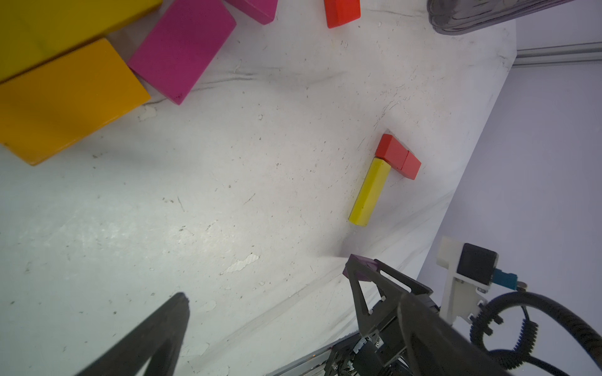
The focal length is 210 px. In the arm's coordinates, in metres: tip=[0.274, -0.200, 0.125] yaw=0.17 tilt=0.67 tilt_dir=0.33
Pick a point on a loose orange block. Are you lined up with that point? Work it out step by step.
Loose orange block: pixel (65, 101)
Spot straight below the gripper: (217, 211)
Offset right in the image ≈ -0.064 m
Offset up in the image ≈ 0.081 m
Image right, in the arm's axes = (cos(yaw), sin(yaw)) = (cos(0.17), sin(0.17)) = (0.986, 0.169)
Image up, in the arm's axes = (-sin(yaw), cos(yaw)) = (-0.169, 0.986)
Move = offset right * image right + offset up * image up = -0.064 * (0.986, 0.169) + 0.081 * (-0.169, 0.986) = (-0.077, 0.069) m
Target = tip + move = (0.274, -0.200) + (-0.077, 0.069) = (0.197, -0.131) m
Distance to move = sqrt((-0.077)^2 + 0.069^2) = 0.103 m
Lined up (within 0.02 m)? 0.103 >= 0.02, so no
